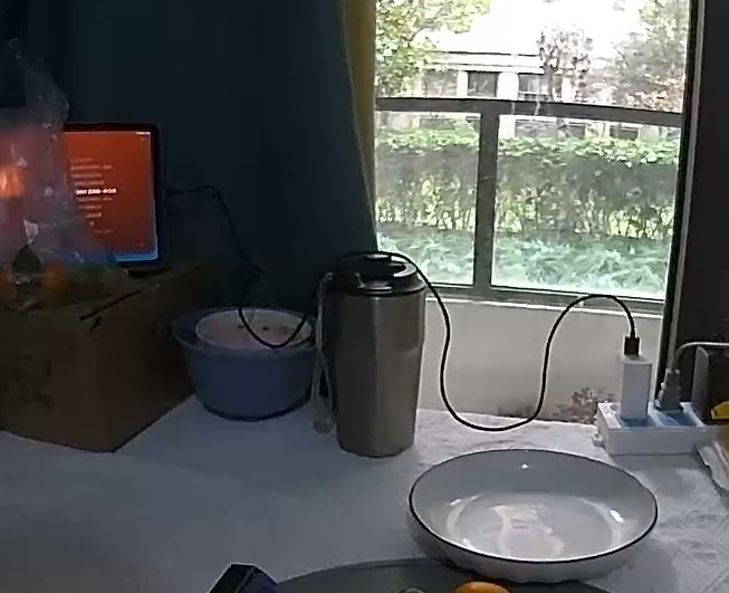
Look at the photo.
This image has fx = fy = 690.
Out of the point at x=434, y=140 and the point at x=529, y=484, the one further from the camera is the point at x=434, y=140.
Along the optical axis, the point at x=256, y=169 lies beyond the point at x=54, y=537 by 293 mm.
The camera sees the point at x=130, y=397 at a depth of 629 mm.
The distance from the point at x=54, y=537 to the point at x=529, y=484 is 381 mm.
